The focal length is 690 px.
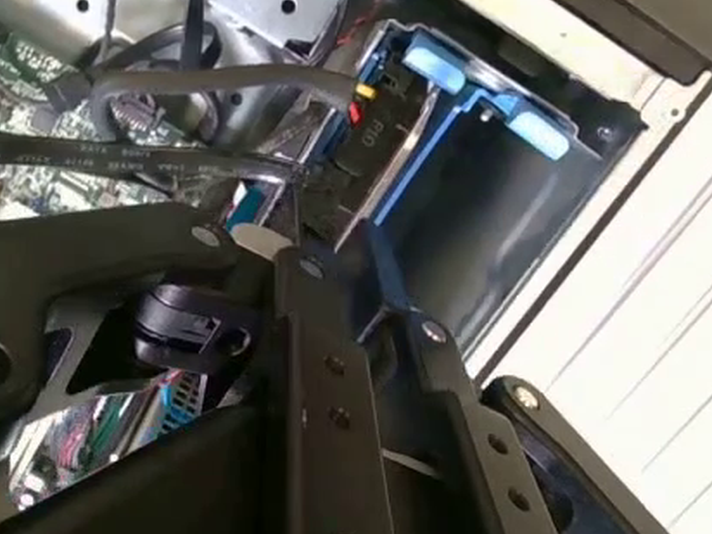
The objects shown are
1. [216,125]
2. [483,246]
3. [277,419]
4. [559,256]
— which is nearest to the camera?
[277,419]

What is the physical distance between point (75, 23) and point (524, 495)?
1.003 feet

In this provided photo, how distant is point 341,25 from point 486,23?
0.06 meters

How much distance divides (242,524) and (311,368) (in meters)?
0.03

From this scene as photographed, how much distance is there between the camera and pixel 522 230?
21.6 cm

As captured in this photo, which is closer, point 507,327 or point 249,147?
point 507,327

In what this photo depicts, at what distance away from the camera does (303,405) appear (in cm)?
8.3

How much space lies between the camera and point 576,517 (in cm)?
10.3

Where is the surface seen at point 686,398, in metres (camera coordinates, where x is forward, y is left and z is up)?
(0.386, -0.180, -0.072)

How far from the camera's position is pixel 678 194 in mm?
347

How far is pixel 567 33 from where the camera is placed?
0.534 feet

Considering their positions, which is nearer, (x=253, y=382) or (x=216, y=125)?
(x=253, y=382)

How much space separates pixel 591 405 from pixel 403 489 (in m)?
0.33

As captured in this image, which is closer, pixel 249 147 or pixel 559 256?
pixel 559 256

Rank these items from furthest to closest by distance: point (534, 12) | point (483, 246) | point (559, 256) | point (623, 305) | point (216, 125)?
point (623, 305) > point (216, 125) > point (483, 246) > point (559, 256) > point (534, 12)

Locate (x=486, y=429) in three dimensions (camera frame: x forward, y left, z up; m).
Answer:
(0.096, -0.018, -0.022)

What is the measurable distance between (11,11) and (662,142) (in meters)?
0.28

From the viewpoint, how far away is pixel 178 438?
78mm

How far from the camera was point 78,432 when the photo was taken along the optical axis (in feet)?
0.92

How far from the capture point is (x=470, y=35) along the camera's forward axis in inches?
7.14

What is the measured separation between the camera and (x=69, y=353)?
9.4 cm

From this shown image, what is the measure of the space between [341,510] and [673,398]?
1.193 feet

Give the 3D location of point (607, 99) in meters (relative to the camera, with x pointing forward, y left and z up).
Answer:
(0.175, -0.063, 0.042)
